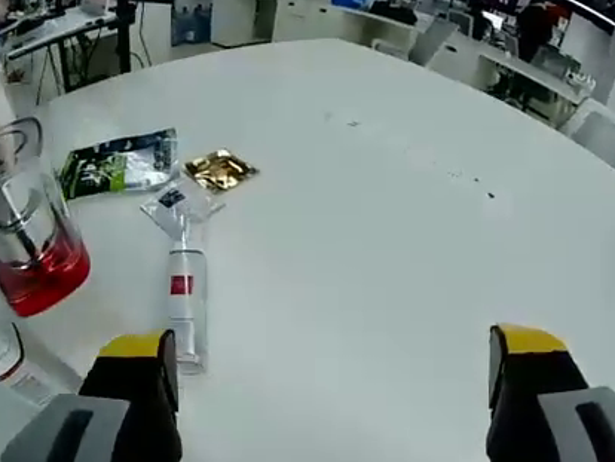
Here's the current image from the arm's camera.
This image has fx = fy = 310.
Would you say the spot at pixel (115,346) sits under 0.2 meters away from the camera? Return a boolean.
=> True
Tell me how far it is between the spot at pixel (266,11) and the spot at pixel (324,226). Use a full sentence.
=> The spot at pixel (324,226) lies at a distance from the spot at pixel (266,11) of about 3.725 meters.
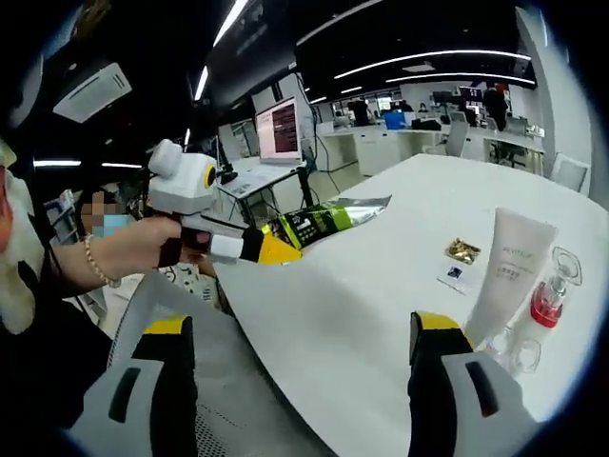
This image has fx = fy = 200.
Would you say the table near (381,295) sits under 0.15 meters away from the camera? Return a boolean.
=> False
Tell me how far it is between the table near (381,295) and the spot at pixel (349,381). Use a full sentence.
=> The spot at pixel (349,381) lies at a distance from the table near (381,295) of about 0.146 meters.
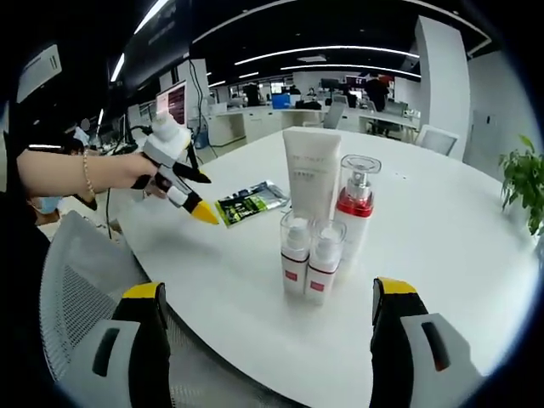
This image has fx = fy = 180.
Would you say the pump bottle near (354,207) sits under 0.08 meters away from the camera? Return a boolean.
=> False
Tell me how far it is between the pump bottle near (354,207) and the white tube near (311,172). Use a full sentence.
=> The white tube near (311,172) lies at a distance from the pump bottle near (354,207) of about 0.057 meters.
